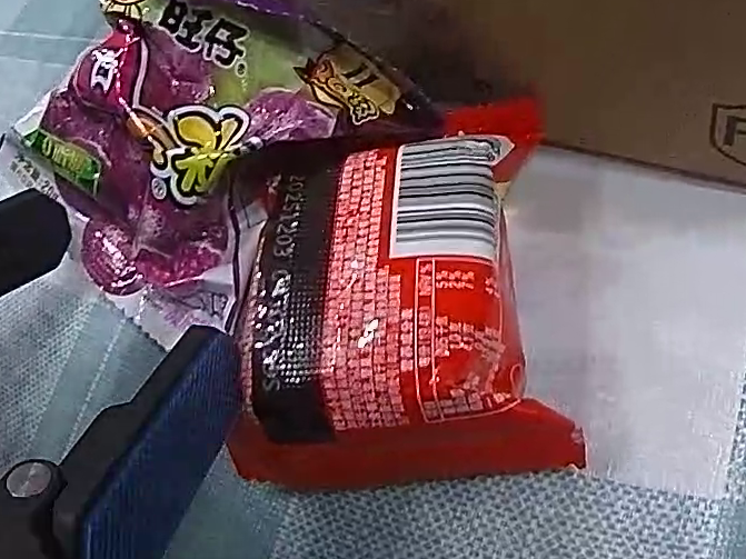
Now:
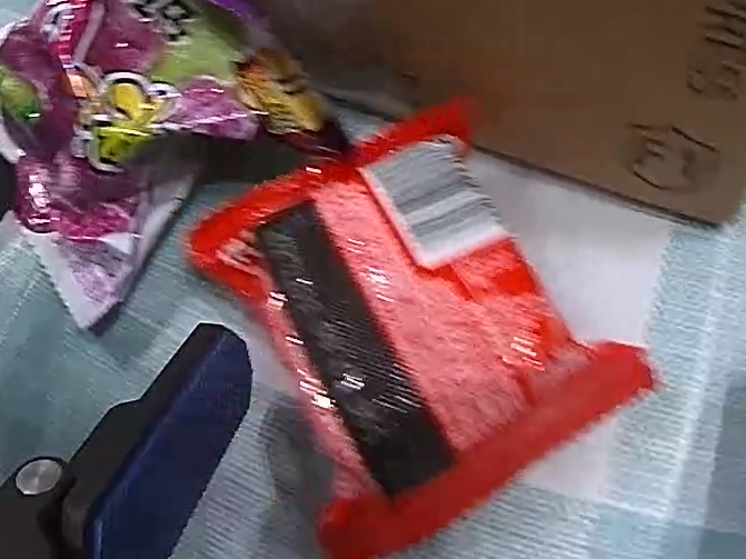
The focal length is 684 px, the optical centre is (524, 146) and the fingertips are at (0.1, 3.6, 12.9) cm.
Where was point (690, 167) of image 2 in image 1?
out of view
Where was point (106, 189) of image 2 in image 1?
[191, 226]
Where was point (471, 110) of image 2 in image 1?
[545, 111]
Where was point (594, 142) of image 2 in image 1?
[680, 128]
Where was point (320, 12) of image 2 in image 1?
[379, 27]
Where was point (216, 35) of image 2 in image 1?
[273, 44]
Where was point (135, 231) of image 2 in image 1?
[231, 262]
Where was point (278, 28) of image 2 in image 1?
[337, 33]
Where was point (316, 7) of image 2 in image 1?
[373, 22]
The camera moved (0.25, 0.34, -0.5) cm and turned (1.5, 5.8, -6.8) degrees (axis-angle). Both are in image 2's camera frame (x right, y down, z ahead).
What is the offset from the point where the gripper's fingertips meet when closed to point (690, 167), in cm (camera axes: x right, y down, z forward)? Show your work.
In image 1: out of view, so can't triangulate
Depth by eye ≈ 13.9 cm
Right of the camera = (x - centre x) * depth / focal length = (690 - 524) * 13.9 / 684 = 3.4 cm
Down from the camera = (y - centre y) * depth / focal length = (167 - 146) * 13.9 / 684 = 0.4 cm
From the fingertips = (right, down, depth) - fingertips = (3.4, 0.4, 13.9) - (0.1, 3.6, 12.9) = (3.3, -3.2, 1.0) cm
Between the fingers? no
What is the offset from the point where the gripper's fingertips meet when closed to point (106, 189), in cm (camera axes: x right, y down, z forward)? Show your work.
In image 1: (191, 226)
Lens distortion: too large to triangulate
Depth by eye ≈ 13.5 cm
Right of the camera ≈ -9.6 cm
Down from the camera ≈ 1.0 cm
From the fingertips = (right, down, depth) - fingertips = (-9.6, 1.0, 13.5) - (0.1, 3.6, 12.9) = (-9.7, -2.6, 0.6) cm
Between the fingers? no
